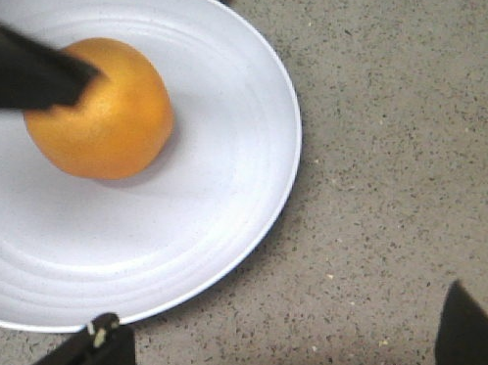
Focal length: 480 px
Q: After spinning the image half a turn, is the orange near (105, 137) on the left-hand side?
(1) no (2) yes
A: (1)
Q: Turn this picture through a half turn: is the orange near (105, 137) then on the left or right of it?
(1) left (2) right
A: (2)
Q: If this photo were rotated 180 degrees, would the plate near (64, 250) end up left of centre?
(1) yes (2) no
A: (2)
